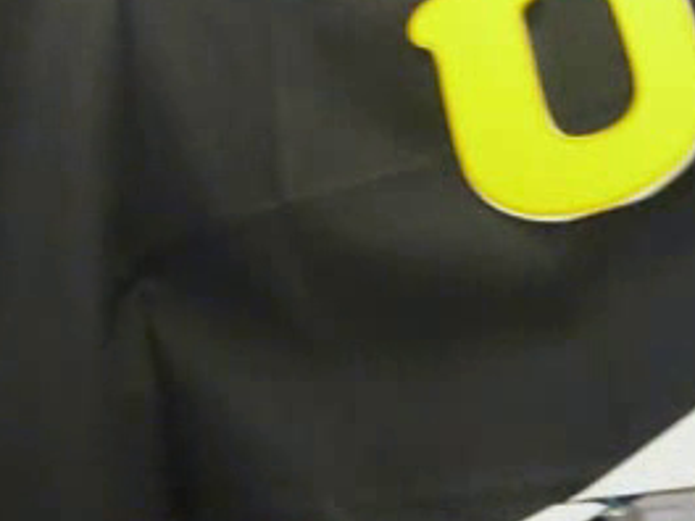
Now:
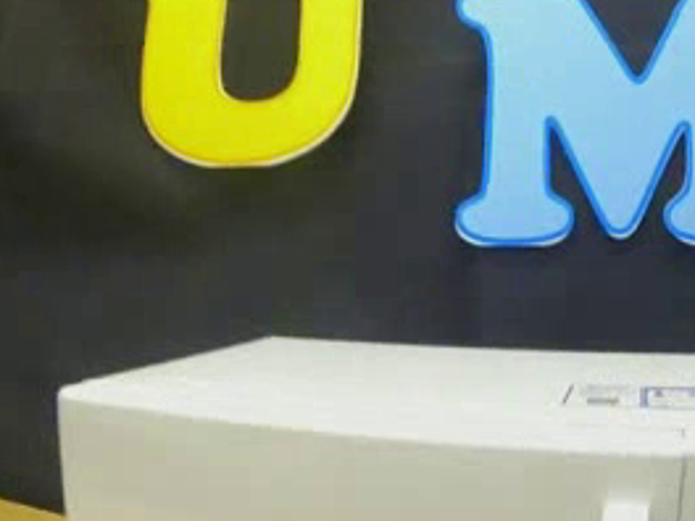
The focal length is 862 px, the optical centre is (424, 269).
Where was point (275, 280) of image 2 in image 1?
[688, 328]
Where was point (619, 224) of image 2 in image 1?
out of view
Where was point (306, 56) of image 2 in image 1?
[641, 65]
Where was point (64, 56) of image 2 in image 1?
[359, 143]
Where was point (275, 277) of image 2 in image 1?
[686, 325]
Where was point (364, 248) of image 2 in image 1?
out of view
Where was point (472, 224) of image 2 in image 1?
out of view
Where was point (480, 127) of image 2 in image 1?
out of view
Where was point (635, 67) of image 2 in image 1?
out of view
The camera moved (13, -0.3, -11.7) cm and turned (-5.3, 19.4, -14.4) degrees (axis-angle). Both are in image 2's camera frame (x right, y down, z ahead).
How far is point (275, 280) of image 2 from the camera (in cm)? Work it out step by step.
In image 1: (688, 328)
Lens distortion: too large to triangulate
Depth by eye: about 86.1 cm
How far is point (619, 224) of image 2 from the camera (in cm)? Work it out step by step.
In image 1: out of view, so can't triangulate
Depth by eye: about 77.4 cm
